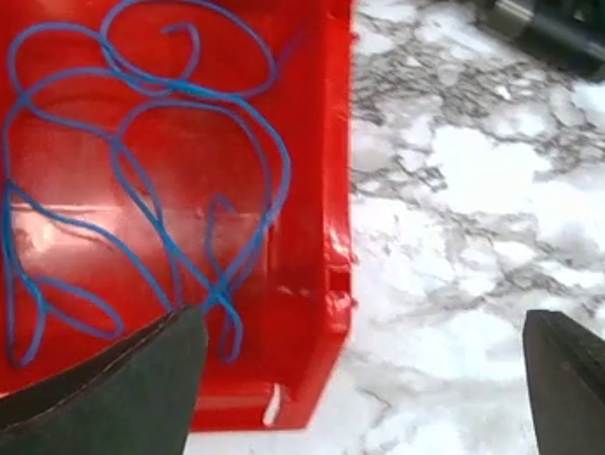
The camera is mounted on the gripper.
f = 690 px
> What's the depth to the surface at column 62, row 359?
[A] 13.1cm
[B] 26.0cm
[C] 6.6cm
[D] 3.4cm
[B]
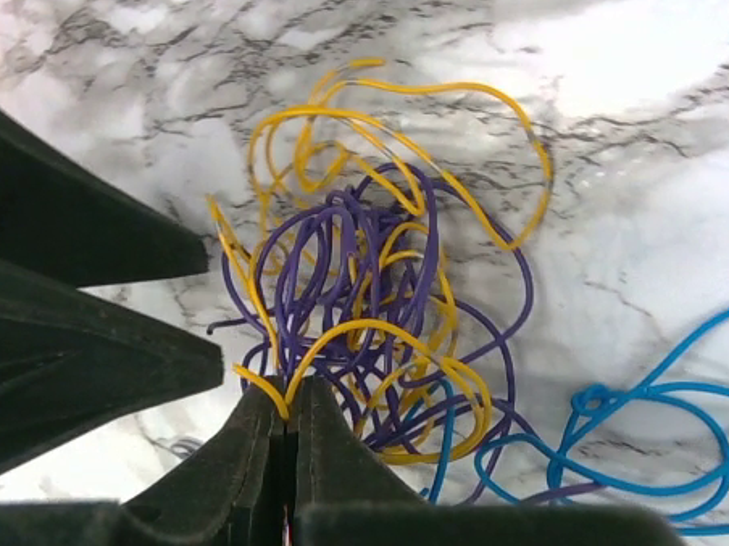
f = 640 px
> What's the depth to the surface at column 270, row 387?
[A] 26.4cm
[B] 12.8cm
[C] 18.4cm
[B]
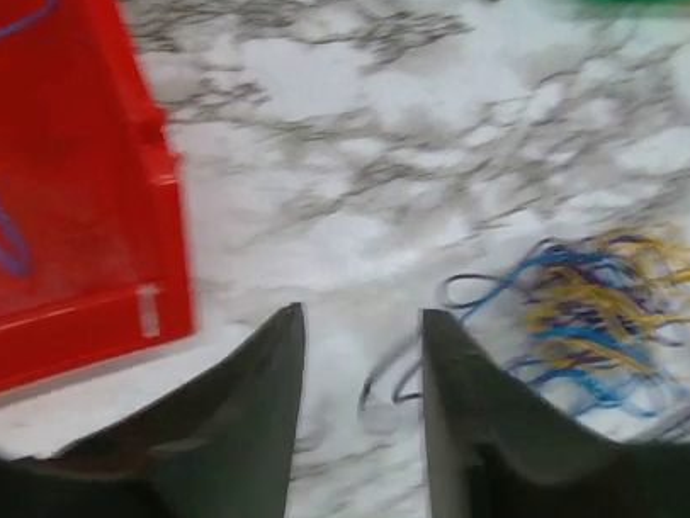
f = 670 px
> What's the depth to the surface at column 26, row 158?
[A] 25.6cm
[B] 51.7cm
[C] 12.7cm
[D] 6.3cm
[A]
